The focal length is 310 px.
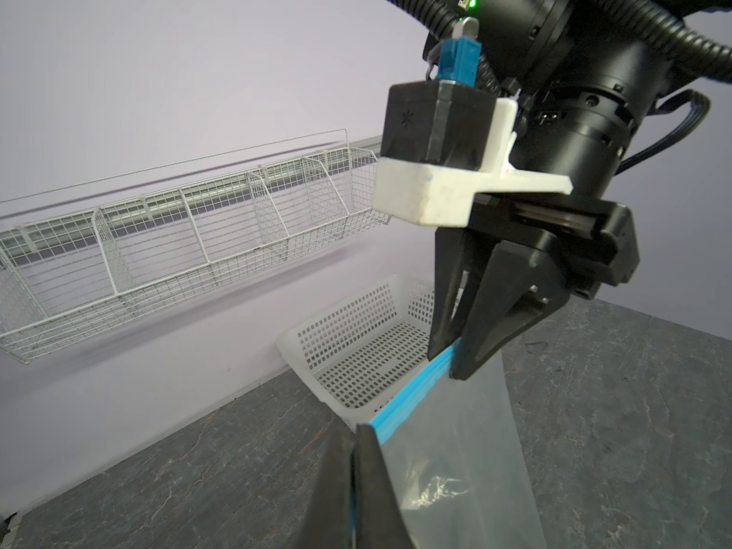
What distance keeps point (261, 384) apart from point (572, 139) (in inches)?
25.17

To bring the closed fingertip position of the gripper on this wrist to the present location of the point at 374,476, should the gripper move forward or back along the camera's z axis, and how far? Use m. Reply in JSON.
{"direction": "back", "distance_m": 0.022}

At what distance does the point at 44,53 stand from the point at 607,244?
2.003 feet

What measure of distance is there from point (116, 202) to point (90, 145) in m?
0.08

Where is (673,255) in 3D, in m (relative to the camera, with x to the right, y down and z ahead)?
(0.598, -0.036, 0.646)

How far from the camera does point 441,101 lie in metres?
0.10

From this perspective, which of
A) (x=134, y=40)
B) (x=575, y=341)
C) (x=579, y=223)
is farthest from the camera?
(x=575, y=341)

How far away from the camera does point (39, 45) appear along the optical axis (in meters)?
0.35

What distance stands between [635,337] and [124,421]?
95.3cm

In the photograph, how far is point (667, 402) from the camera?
0.49m

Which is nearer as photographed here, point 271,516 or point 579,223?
point 579,223

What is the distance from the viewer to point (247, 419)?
1.839ft

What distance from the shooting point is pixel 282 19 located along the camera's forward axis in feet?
1.66

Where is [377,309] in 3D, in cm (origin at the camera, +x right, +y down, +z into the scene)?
(2.5, 7.6, 72.4)

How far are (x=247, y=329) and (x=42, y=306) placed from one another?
315mm

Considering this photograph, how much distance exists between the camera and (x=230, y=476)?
1.543ft

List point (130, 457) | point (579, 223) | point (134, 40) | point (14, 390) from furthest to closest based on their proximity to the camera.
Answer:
point (130, 457) → point (14, 390) → point (134, 40) → point (579, 223)

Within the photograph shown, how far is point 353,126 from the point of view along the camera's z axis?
632 mm

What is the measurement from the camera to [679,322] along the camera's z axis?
0.66 m

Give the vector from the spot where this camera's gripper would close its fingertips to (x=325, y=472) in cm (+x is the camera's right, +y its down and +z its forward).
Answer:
(-0.3, -0.4, -1.8)

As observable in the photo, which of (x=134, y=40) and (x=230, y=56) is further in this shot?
(x=230, y=56)

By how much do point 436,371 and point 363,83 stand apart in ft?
2.04

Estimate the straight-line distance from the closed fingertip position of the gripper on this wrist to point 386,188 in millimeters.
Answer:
87

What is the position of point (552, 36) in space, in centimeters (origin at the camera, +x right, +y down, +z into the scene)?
(9.4, -11.3, 16.2)

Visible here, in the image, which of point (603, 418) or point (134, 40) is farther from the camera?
point (603, 418)

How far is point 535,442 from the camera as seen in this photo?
1.515ft

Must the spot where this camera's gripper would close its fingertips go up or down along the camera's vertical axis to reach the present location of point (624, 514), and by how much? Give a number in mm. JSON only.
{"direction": "down", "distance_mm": 206}
